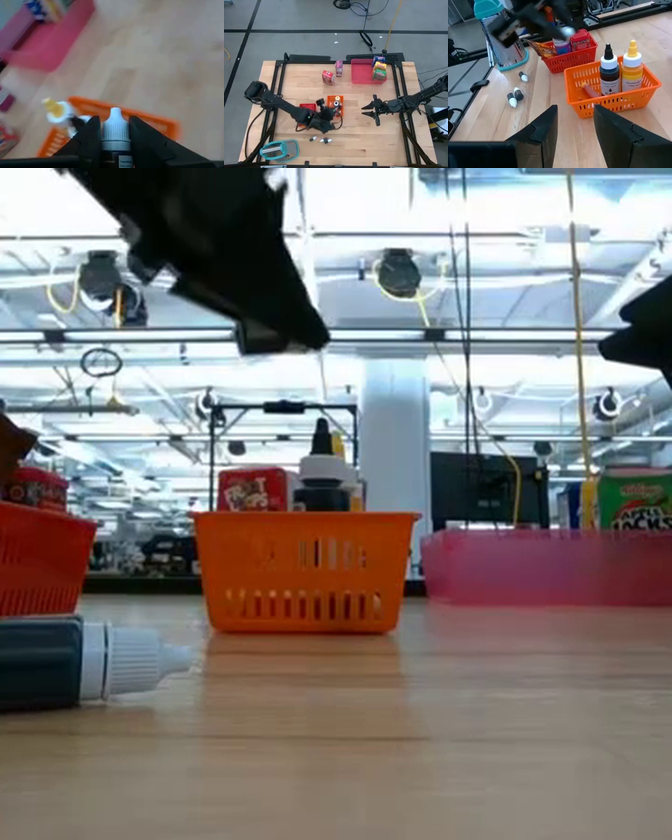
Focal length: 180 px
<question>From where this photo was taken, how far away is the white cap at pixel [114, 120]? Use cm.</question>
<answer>About 9.7 cm</answer>
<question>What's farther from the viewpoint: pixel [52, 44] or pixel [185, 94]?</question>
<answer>Pixel [52, 44]</answer>
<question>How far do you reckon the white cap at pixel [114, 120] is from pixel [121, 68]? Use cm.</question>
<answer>About 24.1 cm</answer>
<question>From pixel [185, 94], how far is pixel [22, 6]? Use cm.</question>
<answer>About 46.6 cm</answer>
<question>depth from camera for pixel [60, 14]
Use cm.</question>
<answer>About 47.2 cm</answer>
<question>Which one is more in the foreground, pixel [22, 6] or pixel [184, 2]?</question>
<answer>Pixel [184, 2]</answer>
